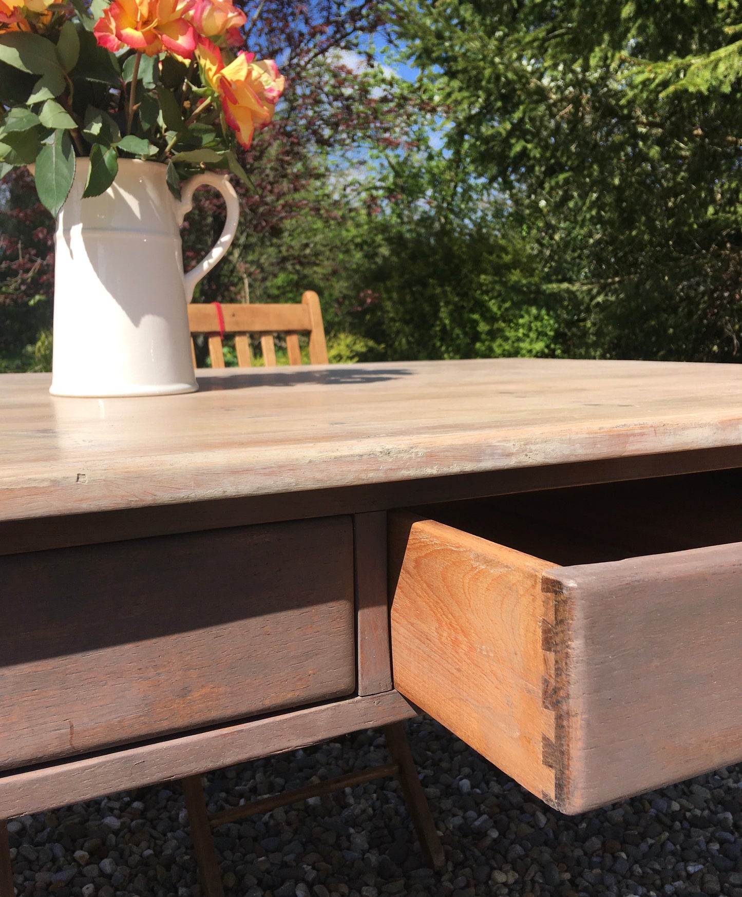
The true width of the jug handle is 2.3 inches.
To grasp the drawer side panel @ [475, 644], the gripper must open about 4.4 inches.
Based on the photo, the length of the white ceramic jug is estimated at 8.5 inches.
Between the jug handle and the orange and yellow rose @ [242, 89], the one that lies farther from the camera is the jug handle.
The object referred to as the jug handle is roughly 5.0 inches long.
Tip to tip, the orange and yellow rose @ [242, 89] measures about 3.5 inches.
